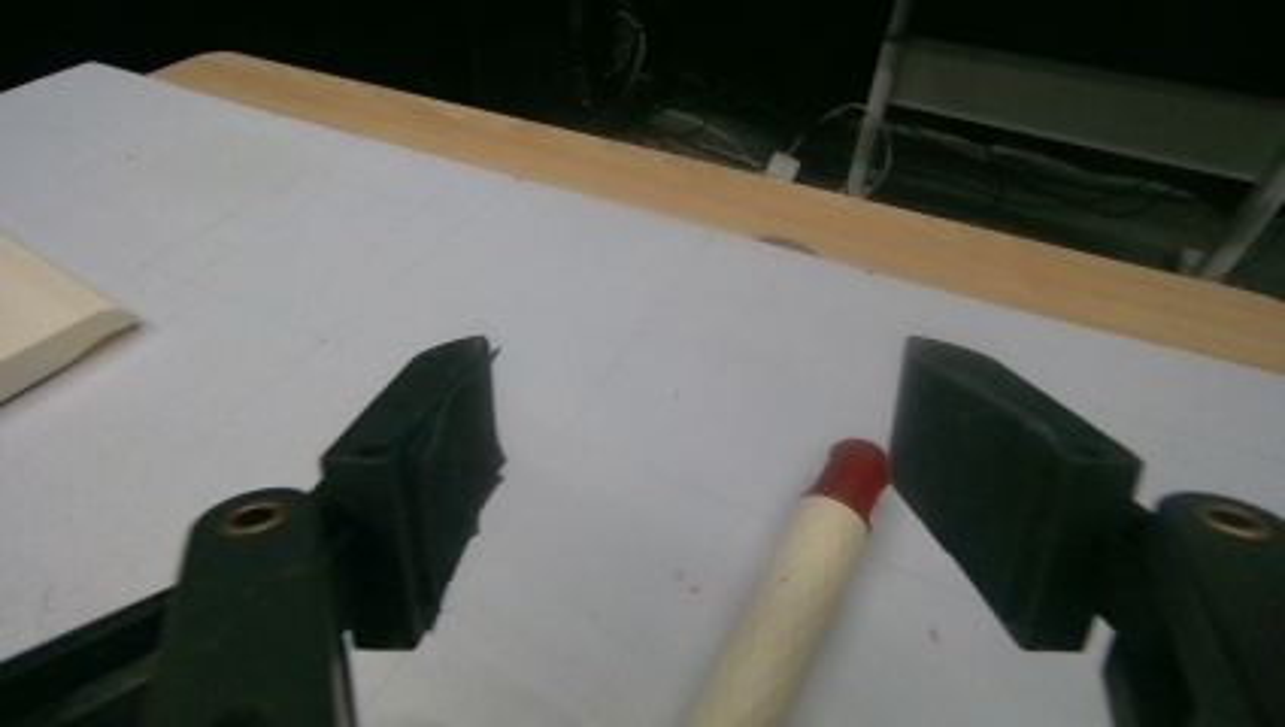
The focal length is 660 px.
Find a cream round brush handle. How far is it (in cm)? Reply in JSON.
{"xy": [756, 677], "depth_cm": 16.8}
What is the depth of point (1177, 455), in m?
0.238
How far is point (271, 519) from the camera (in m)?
0.066
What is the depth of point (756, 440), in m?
0.244
